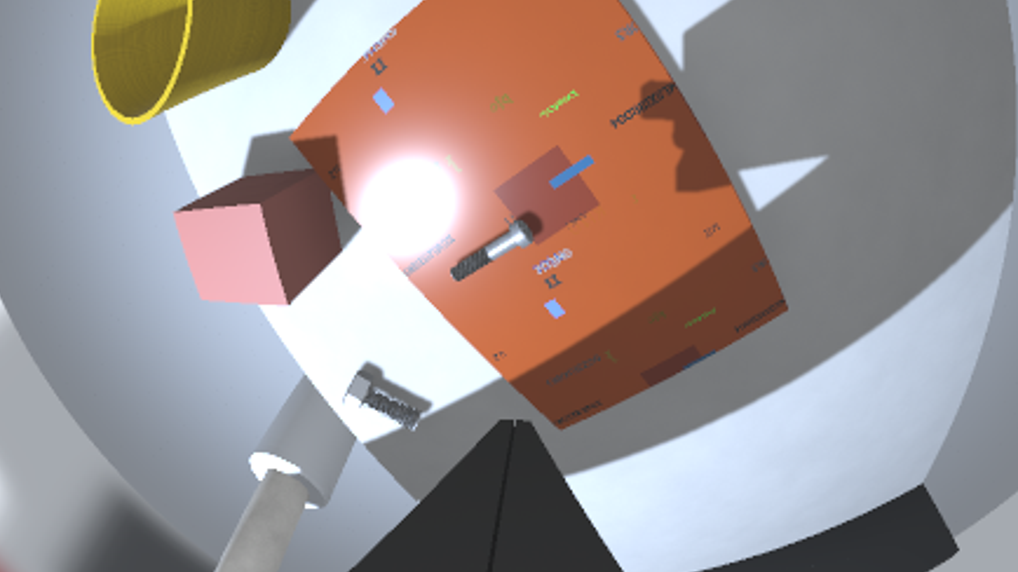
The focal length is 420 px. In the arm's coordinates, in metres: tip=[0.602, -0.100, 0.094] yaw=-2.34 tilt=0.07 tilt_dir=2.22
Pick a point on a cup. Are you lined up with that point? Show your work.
Cup: pixel (216, 26)
Spot straight below the gripper: (538, 254)
Error right in the picture ~ -0.118 m
Error up in the picture ~ 0.122 m
Picture right, in the arm's axes = (cos(yaw), sin(yaw)) = (cos(-2.34), sin(-2.34)) = (-0.696, -0.718)
Picture up, in the arm's axes = (-sin(yaw), cos(yaw)) = (0.718, -0.696)
Move = error right * picture right + error up * picture up = -0.118 * (-0.696, -0.718) + 0.122 * (0.718, -0.696) = (0.170, 0.000) m
New position = tip + move = (0.602, -0.100) + (0.170, 0.000) = (0.772, -0.100) m
Distance to move = sqrt(0.170**2 + 0.000**2) = 0.170 m
Lined up (within 0.02 m)? 0.170 >= 0.02, so no
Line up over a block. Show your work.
Block: pixel (261, 237)
Spot straight below the gripper: (538, 254)
Error right in the picture ~ -0.118 m
Error up in the picture ~ 0.031 m
Picture right, in the arm's axes = (cos(yaw), sin(yaw)) = (cos(-2.34), sin(-2.34)) = (-0.696, -0.718)
Picture up, in the arm's axes = (-sin(yaw), cos(yaw)) = (0.718, -0.696)
Move = error right * picture right + error up * picture up = -0.118 * (-0.696, -0.718) + 0.031 * (0.718, -0.696) = (0.104, 0.063) m
New position = tip + move = (0.602, -0.100) + (0.104, 0.063) = (0.706, -0.037) m
Distance to move = sqrt(0.104**2 + 0.063**2) = 0.122 m
Lined up before moving (within 0.02 m)? 0.122 >= 0.02, so no
